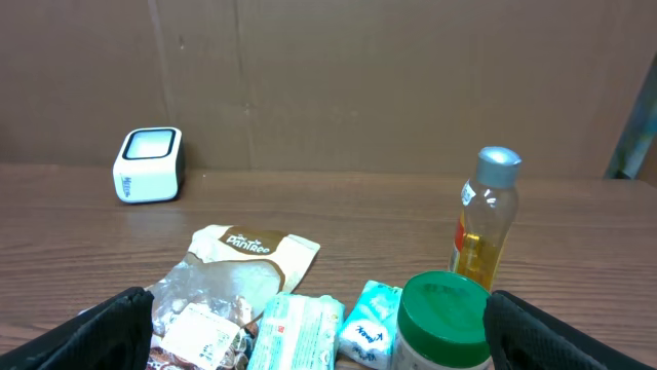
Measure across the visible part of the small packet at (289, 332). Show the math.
Physical size ≈ 6.1 cm
Endpoints: (259, 330), (335, 336)
Size in the image = √((335 - 259)² + (336 - 330)²) = 76 px
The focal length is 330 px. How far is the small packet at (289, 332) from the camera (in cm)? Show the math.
Depth = focal length · physical size / size in the image = 330 · 6.1 / 76 = 26.5 cm
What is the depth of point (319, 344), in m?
0.260
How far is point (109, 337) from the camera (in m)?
0.077
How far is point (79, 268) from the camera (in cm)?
38.1
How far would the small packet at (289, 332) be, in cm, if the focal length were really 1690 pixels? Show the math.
Depth = focal length · physical size / size in the image = 1690 · 6.1 / 76 = 135.6 cm
